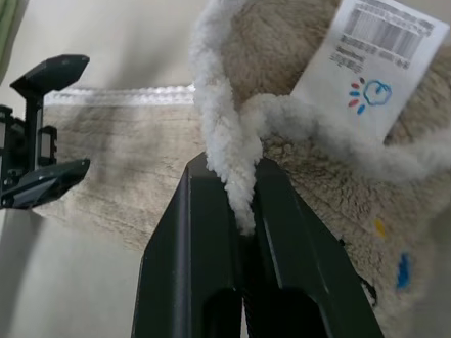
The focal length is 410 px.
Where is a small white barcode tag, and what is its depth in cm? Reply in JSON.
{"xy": [370, 62], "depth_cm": 11.5}
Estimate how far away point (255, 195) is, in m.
0.07
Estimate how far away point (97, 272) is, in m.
0.27
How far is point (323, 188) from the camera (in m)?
0.11
